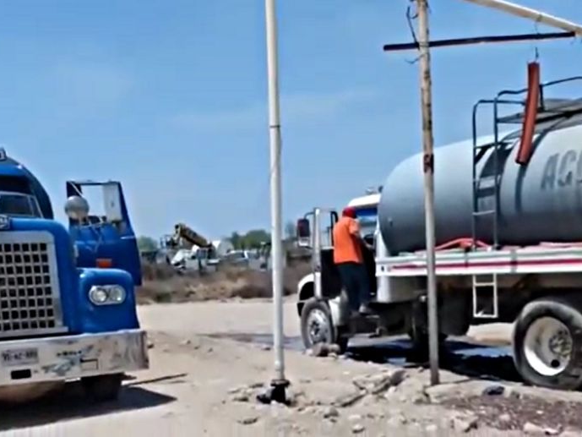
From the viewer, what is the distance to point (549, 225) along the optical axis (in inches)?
401

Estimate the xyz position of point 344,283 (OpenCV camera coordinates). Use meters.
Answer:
(0.78, 0.95, 13.84)

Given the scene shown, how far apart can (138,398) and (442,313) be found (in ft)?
14.1

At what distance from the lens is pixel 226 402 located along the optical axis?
9.13 meters

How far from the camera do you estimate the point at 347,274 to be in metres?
13.7

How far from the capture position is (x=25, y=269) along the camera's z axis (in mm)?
8835

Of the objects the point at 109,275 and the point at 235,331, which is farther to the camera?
the point at 235,331

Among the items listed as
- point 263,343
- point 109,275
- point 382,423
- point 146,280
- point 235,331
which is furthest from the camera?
point 146,280

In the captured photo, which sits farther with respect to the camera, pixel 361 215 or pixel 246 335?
pixel 246 335

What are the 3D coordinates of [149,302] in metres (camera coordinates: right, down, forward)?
(-5.55, 3.29, 37.28)

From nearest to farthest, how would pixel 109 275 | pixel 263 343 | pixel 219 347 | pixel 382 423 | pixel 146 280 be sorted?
pixel 382 423
pixel 109 275
pixel 219 347
pixel 263 343
pixel 146 280

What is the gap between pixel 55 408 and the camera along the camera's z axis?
945 cm

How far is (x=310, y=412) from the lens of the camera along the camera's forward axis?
835 cm

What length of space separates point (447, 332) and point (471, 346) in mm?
3484

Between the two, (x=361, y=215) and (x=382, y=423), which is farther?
(x=361, y=215)

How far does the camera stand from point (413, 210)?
12.3m

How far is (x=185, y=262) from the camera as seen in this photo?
1786 inches

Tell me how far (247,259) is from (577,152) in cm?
3794

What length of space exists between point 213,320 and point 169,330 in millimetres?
3868

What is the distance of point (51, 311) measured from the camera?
353 inches

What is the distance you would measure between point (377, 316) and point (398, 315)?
31 cm

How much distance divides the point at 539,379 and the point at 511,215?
1842 millimetres

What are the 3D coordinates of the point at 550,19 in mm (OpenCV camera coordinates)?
(3481, -2665, 12750)
